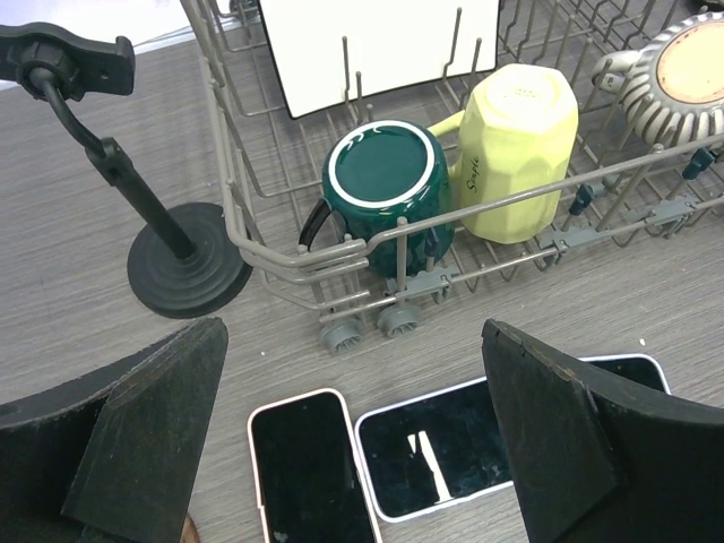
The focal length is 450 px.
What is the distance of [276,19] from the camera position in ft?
1.17

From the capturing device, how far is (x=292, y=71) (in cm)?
38.8

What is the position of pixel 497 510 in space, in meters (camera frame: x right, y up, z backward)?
(0.092, -0.163, -0.304)

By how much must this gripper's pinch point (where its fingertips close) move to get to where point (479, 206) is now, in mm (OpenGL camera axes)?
(63, 53, -78)

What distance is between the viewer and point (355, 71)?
15.83 inches

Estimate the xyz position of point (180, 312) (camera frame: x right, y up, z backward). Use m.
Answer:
(-0.153, -0.032, -0.370)

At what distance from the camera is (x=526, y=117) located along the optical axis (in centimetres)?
26.4

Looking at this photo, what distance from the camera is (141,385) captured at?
0.299 feet

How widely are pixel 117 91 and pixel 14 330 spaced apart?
0.26 metres

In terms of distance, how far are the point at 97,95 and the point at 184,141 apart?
13.7cm

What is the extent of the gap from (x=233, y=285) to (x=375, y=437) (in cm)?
17.0

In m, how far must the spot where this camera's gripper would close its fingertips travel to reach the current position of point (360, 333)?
0.19

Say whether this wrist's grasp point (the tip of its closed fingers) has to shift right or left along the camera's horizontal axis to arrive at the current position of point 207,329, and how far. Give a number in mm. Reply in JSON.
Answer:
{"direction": "left", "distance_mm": 43}

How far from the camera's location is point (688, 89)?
317 millimetres

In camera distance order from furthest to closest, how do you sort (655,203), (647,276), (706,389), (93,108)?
(93,108)
(655,203)
(647,276)
(706,389)

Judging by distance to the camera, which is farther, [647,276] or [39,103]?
[39,103]

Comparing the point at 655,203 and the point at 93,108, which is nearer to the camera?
the point at 655,203

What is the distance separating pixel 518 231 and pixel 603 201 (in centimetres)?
13.5

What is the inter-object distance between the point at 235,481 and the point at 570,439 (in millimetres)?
291

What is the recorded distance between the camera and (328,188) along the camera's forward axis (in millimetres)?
284

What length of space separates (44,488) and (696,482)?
0.09 m

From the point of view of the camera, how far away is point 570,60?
0.49 metres

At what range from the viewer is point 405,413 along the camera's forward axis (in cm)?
32.5

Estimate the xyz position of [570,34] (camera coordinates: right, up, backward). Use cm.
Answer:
(23.5, 27.1, -49.8)

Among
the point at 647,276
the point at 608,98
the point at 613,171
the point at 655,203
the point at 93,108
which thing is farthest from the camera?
the point at 93,108

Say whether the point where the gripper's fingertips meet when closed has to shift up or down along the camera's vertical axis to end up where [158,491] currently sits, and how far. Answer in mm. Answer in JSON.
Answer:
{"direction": "down", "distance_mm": 31}
